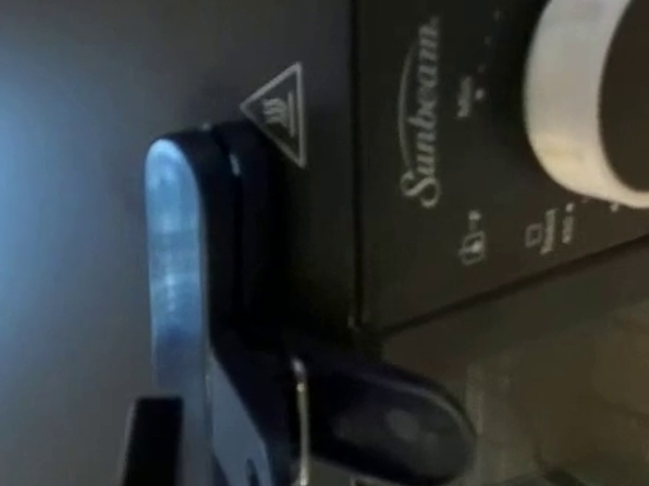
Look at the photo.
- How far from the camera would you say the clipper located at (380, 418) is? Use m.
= 0.166
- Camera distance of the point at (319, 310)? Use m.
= 0.179
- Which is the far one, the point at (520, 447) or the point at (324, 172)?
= point at (520, 447)
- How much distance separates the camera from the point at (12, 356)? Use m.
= 0.259
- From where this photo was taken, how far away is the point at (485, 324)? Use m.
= 0.193
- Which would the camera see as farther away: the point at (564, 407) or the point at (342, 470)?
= point at (564, 407)
